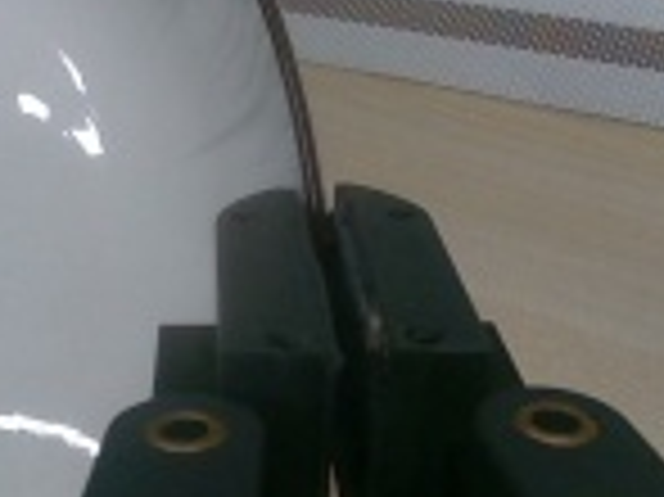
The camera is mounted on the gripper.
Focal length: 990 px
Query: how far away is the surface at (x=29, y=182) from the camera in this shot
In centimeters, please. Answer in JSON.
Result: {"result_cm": 16.3}
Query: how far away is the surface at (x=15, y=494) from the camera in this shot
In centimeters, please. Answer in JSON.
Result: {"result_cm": 15.8}
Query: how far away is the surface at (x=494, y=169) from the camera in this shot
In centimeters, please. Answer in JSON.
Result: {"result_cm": 22.5}
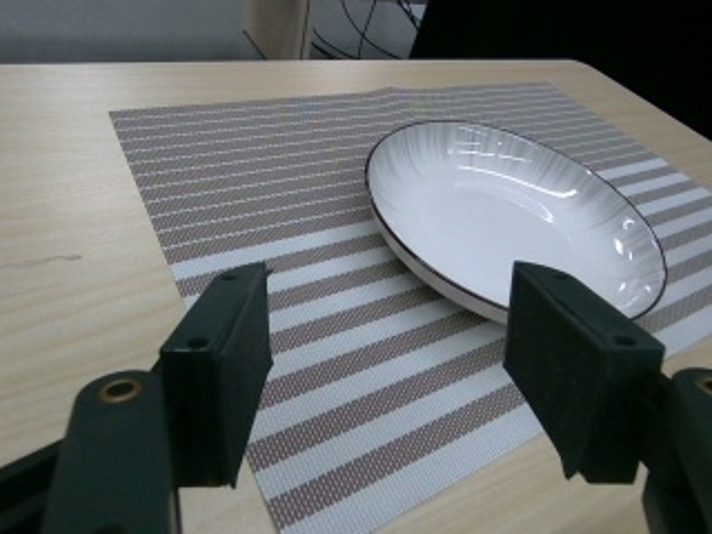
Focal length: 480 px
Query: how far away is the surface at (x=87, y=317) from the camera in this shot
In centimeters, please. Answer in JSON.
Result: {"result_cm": 21.3}
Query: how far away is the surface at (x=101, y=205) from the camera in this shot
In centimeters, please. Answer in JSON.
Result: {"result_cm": 26.2}
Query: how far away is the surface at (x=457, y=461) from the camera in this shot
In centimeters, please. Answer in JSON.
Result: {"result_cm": 20.1}
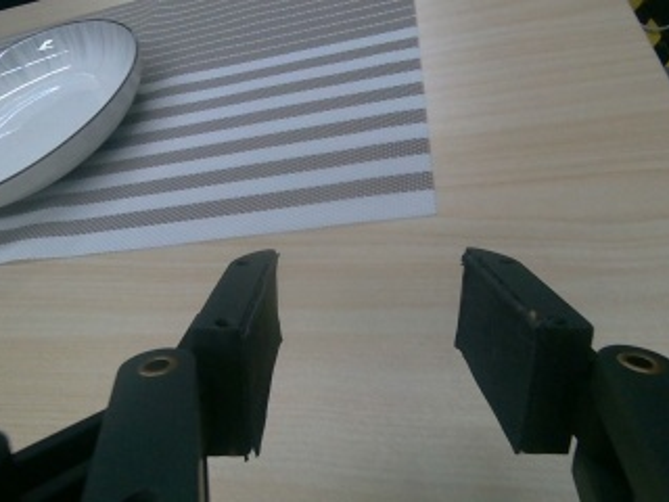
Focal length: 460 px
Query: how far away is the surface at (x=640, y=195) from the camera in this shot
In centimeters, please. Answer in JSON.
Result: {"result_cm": 18.0}
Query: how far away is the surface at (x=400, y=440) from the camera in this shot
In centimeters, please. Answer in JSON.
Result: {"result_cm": 14.9}
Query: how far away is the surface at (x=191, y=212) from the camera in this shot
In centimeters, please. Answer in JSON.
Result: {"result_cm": 23.7}
